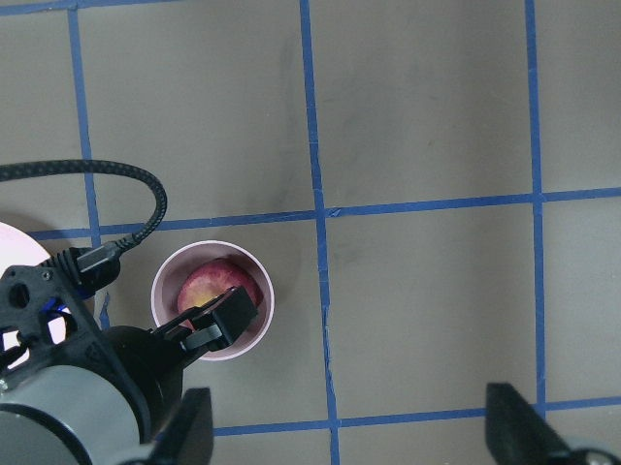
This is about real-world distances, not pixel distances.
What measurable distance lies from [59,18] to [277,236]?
31.9cm

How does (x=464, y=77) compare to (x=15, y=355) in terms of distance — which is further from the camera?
(x=464, y=77)

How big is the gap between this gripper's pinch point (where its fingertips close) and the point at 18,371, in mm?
174

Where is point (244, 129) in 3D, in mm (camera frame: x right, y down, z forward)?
(-72, -111, 478)

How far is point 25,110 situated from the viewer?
0.473m

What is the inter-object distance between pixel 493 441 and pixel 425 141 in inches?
15.08

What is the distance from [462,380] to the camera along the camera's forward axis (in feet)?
1.665

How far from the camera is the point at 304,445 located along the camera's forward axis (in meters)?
0.515

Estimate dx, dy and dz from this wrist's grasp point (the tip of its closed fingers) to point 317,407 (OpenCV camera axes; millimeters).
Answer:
(-6, 139, 350)

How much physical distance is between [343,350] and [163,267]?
214 mm

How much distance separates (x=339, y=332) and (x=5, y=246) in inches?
14.61

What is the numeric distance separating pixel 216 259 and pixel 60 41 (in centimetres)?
28.0

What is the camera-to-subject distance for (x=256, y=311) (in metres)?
0.360

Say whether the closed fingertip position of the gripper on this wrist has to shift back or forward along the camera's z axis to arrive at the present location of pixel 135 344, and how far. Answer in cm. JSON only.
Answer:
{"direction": "forward", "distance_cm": 11.1}

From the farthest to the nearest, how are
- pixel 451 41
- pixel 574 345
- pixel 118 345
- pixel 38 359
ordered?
pixel 574 345 → pixel 451 41 → pixel 118 345 → pixel 38 359

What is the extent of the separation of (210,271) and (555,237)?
1.220 ft

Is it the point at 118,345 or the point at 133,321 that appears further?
the point at 133,321

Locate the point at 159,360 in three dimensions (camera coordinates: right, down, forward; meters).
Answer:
(-0.093, 0.078, 0.276)

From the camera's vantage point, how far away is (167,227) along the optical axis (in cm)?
48.8

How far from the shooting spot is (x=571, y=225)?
1.612 feet

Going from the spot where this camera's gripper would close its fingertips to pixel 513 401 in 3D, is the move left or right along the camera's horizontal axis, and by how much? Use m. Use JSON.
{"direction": "right", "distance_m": 0.046}

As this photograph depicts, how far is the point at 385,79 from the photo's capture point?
0.474 metres

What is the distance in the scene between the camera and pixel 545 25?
46.9 centimetres

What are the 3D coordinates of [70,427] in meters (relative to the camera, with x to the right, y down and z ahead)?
(-0.106, 0.086, 0.198)

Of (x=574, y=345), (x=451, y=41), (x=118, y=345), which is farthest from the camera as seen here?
(x=574, y=345)

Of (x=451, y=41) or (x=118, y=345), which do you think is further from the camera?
(x=451, y=41)

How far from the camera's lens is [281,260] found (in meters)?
0.493
